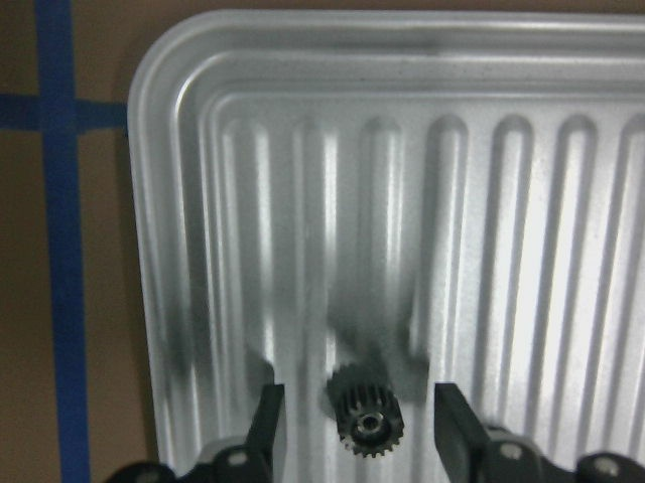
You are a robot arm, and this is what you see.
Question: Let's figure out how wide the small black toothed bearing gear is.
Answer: 2.1cm

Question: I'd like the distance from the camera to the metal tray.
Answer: 14.9cm

